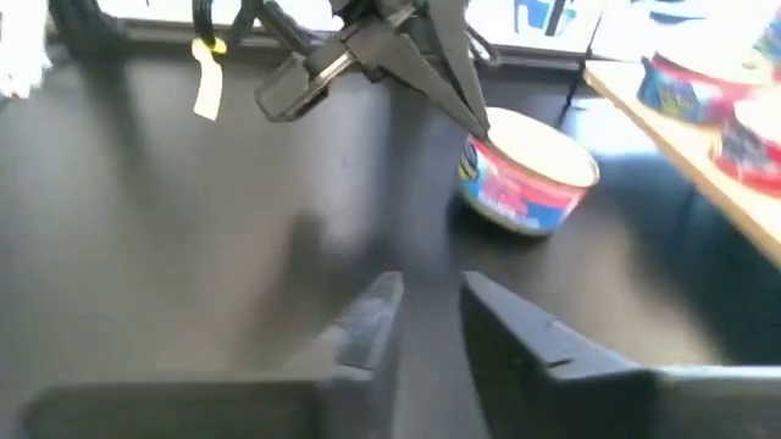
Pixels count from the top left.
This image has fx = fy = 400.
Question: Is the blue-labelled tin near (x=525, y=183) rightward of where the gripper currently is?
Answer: Yes

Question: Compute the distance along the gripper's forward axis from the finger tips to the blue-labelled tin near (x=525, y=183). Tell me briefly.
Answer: About 12.3cm, forward only.

